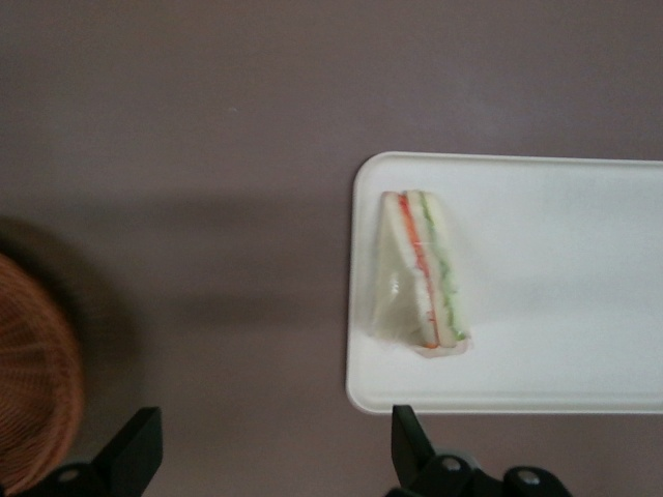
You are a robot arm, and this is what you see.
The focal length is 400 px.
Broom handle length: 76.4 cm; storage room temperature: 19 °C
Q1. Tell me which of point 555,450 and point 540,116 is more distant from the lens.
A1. Point 555,450.

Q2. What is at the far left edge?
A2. A round woven basket

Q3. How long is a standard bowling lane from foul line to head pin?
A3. 60 feet (about 18.3 m)

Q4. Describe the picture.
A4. A wrapped sandwich sits on a white tray on a brownish-grey surface, with part of a woven basket at the left and black gripper fingers at the bottom.

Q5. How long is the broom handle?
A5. 76.4 cm

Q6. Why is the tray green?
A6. The tray isn't green; it's white.

